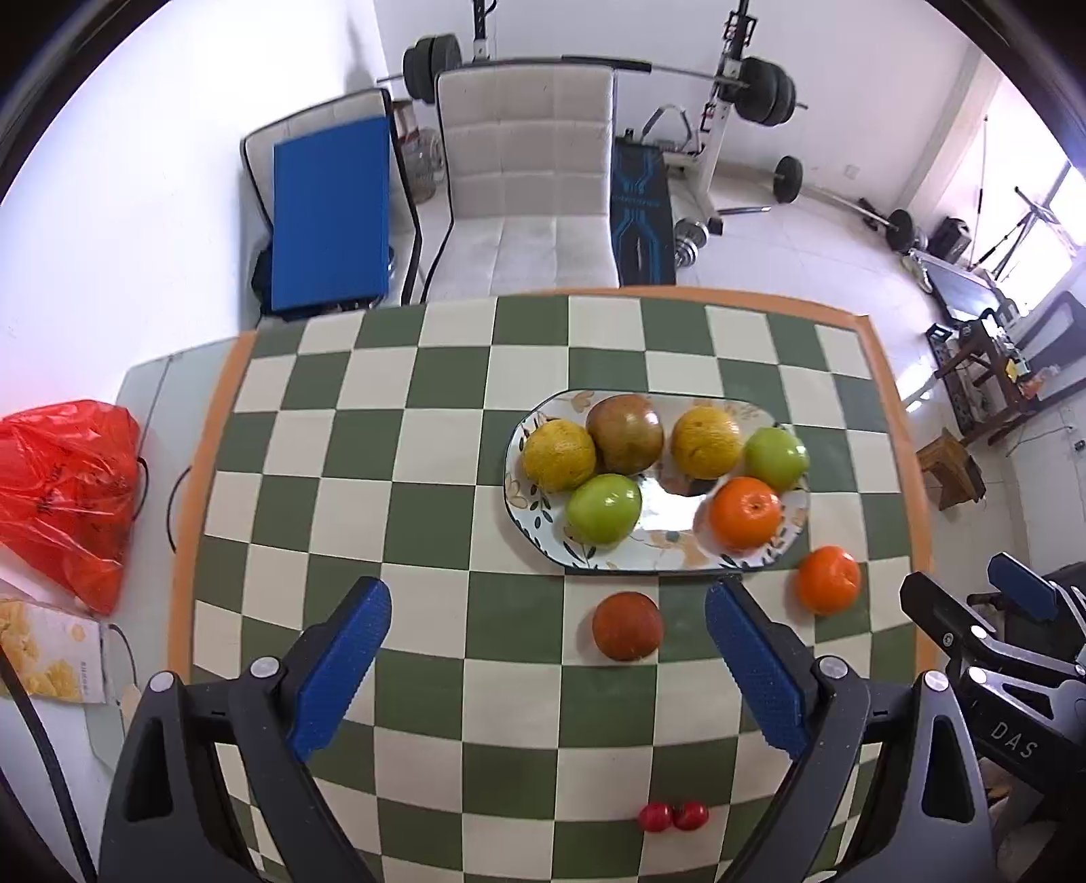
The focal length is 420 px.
The direct distance between the smaller yellow citrus at (706, 443) and the floral plate at (672, 538) works out to 86 mm.
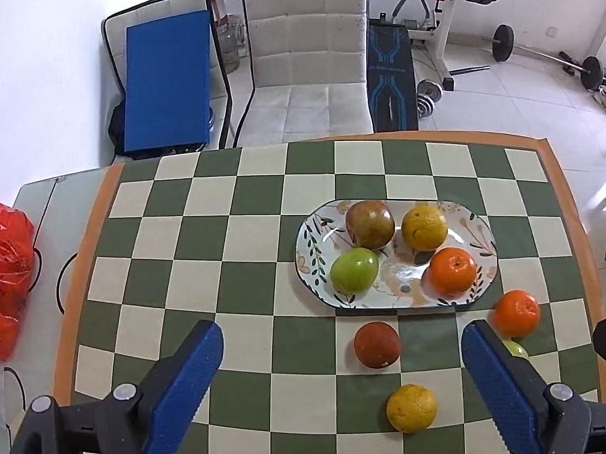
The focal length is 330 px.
The direct distance between the smaller yellow citrus at (411, 407) and the floral plate at (402, 286) works out to 162 mm.
